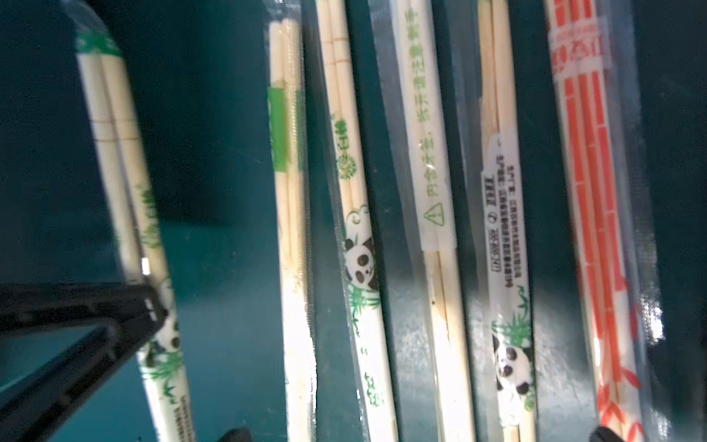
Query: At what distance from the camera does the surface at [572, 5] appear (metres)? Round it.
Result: About 0.09 m.
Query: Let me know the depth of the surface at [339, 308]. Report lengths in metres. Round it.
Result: About 0.15 m.
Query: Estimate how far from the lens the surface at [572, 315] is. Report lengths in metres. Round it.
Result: About 0.10 m.
